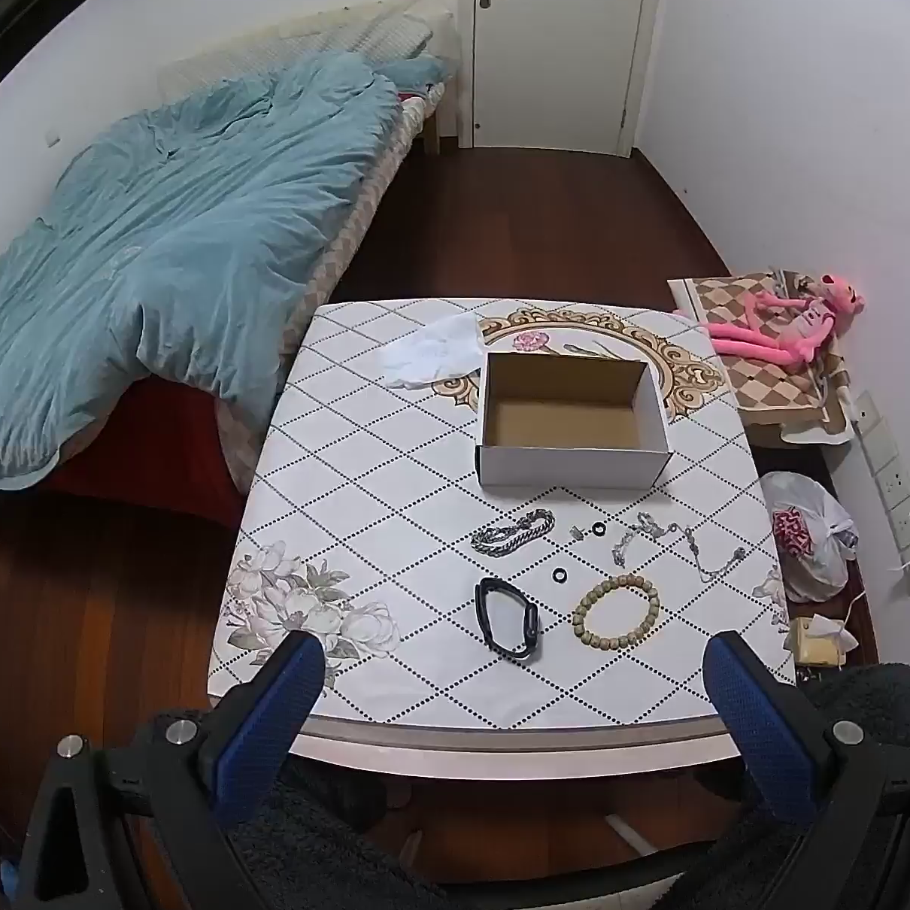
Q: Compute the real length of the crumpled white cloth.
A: Somewhere around 5.1 inches.
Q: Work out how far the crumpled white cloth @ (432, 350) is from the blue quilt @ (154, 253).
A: The distance is about 16.1 inches.
